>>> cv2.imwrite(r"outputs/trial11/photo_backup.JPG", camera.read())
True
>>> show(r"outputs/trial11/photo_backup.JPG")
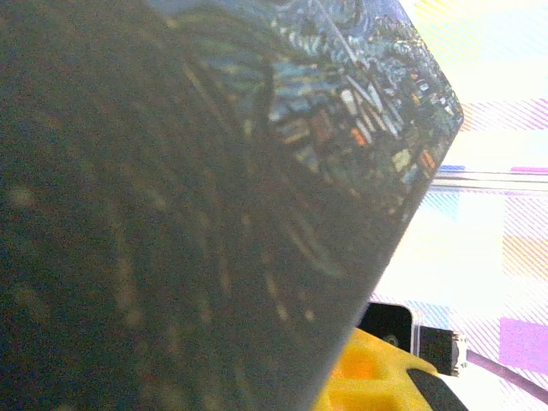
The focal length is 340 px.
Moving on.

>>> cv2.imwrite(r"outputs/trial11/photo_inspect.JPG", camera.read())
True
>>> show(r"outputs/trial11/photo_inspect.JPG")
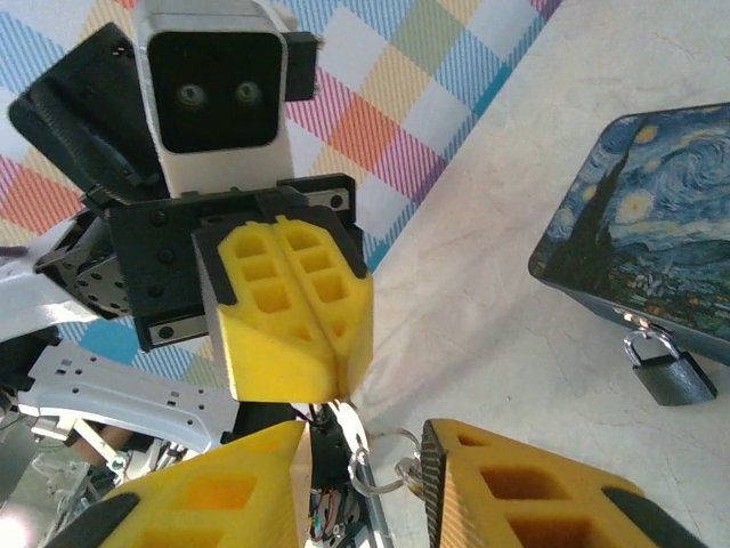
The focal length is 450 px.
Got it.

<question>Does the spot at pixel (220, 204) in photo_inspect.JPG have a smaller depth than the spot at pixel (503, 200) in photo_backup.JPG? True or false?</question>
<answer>true</answer>
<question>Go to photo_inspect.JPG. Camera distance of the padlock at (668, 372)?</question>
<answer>0.255 m</answer>
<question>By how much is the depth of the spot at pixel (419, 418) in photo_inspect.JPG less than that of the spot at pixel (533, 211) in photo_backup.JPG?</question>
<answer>0.258 m</answer>
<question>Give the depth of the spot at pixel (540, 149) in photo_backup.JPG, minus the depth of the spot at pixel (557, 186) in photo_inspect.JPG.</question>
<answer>0.203 m</answer>
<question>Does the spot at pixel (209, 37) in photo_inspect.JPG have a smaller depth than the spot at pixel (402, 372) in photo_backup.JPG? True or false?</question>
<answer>false</answer>
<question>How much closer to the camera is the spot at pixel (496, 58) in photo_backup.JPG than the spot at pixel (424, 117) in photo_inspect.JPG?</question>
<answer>0.229 m</answer>
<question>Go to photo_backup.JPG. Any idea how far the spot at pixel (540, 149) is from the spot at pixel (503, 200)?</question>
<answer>0.143 m</answer>
